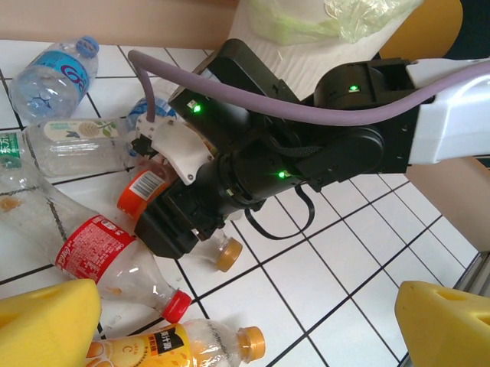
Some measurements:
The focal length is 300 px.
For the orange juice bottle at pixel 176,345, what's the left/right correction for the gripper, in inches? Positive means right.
-2.3
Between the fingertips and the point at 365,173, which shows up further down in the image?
the fingertips
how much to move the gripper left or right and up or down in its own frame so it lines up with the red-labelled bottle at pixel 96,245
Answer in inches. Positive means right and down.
(-5.4, 3.9)
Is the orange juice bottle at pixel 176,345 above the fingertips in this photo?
no
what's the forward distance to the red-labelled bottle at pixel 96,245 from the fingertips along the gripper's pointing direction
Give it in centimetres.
15.4
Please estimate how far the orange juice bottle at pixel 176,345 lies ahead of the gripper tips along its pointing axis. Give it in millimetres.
95
